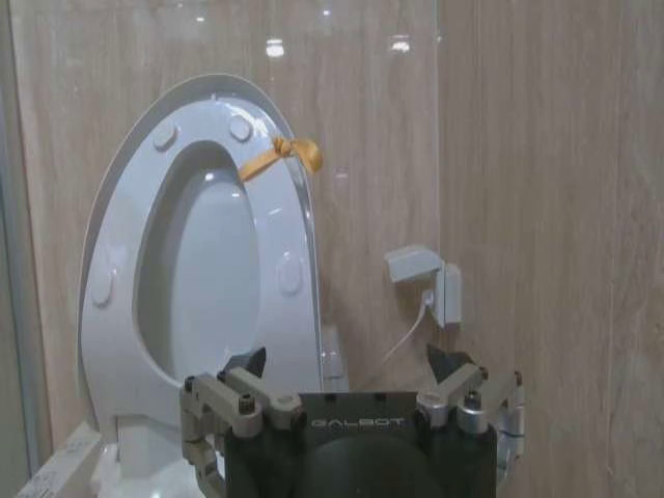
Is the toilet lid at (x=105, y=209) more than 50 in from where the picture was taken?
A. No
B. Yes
A.
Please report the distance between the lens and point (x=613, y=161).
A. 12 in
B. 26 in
A.
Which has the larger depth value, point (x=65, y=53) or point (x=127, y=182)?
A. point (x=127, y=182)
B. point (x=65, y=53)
B.
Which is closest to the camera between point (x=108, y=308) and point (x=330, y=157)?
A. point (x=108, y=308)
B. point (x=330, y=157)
A.
